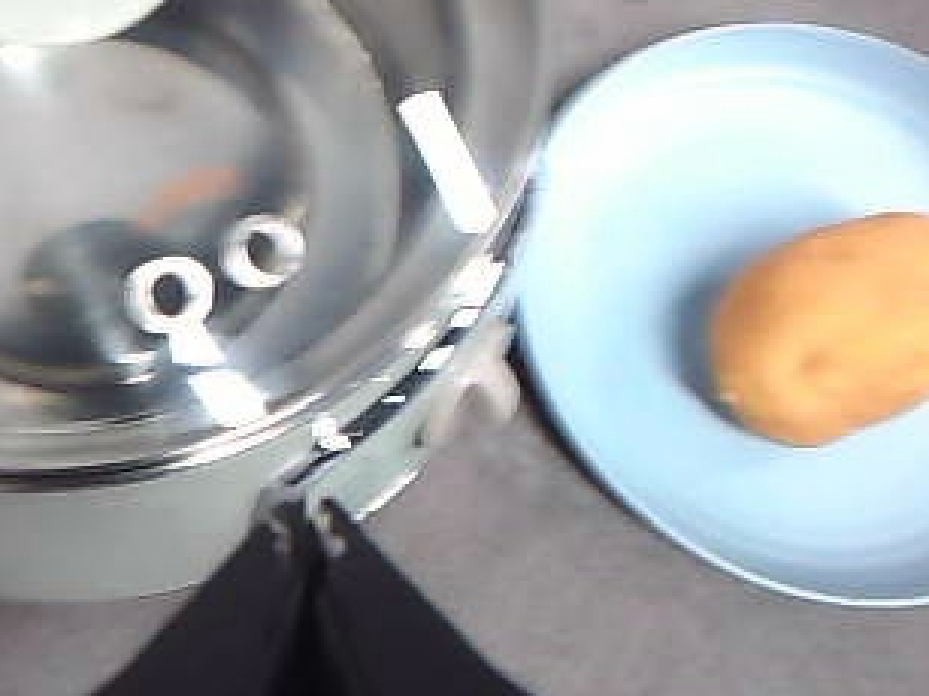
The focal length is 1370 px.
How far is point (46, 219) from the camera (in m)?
0.42
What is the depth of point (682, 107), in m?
0.48
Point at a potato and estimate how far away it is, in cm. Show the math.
Pixel: (845, 325)
Opposite edges: (821, 227), (897, 412)
Apparent size = sqrt((897 - 821)**2 + (412 - 227)**2) = 200 px
True size ~ 5.9 cm
Distance = focal length * true size / apparent size = 1370 * 5.9 / 200 = 40.4 cm
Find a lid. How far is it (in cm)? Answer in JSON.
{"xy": [37, 22], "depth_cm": 29.7}
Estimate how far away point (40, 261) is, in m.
0.42
